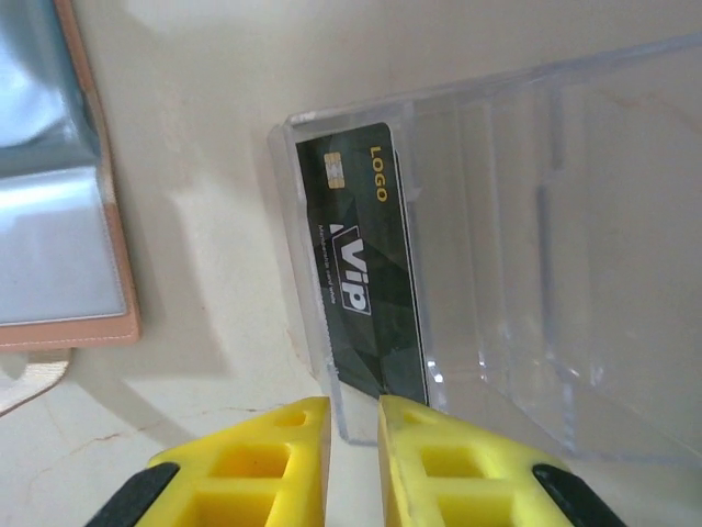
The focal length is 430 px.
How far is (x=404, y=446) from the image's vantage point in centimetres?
6.8

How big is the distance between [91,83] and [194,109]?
0.04 m

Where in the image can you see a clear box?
[570,220]

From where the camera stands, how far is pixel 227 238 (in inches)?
6.79

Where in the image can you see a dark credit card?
(357, 275)

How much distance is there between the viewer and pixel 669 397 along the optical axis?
16.8 centimetres

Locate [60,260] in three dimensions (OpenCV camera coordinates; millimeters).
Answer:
(-116, -1, 172)

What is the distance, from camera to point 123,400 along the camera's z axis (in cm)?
19.9

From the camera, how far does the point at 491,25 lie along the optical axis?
0.14m

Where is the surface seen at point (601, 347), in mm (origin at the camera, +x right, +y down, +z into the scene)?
(98, 32, 166)

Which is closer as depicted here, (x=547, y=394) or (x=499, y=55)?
(x=499, y=55)

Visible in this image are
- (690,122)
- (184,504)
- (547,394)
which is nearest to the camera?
(184,504)

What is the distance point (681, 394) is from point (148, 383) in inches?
8.78

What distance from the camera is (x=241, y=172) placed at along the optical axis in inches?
6.49

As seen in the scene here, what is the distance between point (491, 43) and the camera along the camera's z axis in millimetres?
143

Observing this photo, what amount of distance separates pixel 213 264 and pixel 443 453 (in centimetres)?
13.1

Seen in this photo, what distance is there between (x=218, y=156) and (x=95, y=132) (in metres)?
0.05

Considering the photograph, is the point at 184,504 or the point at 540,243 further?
the point at 540,243

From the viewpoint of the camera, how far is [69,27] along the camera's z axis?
0.15 metres
